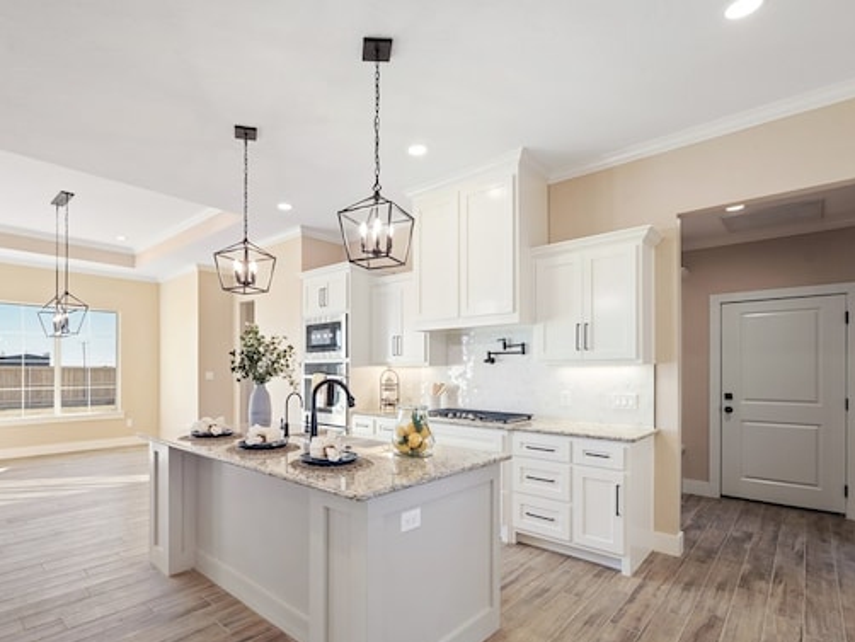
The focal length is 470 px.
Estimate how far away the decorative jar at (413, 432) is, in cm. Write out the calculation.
Edges: (413, 407), (413, 456)
True span: about 25.0 cm
Apparent span = 456 - 407 = 49 px
Depth = focal length * true span / apparent span = 470 * 25.0 / 49 = 239.8 cm
